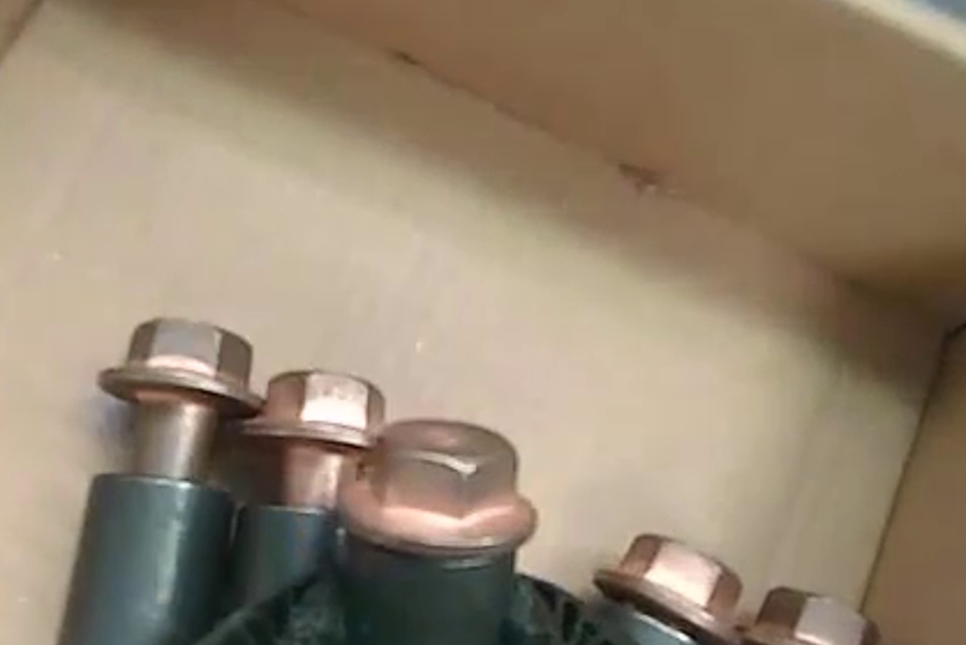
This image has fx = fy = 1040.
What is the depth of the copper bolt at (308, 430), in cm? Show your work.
True size ~ 1.6 cm
Edge pixels: (277, 481), (343, 375)
Size in pixels = sqrt((343 - 277)**2 + (481 - 375)**2) = 125 px
Depth = focal length * true size / size in pixels = 1040 * 1.6 / 125 = 13.3 cm
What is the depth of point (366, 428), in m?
0.130
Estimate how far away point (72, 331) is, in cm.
14.5
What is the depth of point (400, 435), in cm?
10.5
